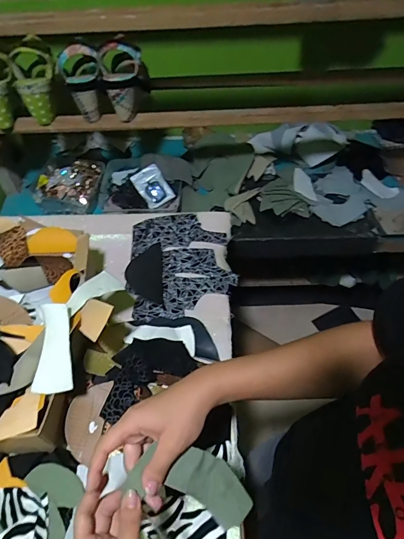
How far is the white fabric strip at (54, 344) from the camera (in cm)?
48.6
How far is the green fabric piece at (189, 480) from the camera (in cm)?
35.9
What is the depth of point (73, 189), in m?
0.941
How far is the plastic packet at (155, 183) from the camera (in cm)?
91.3
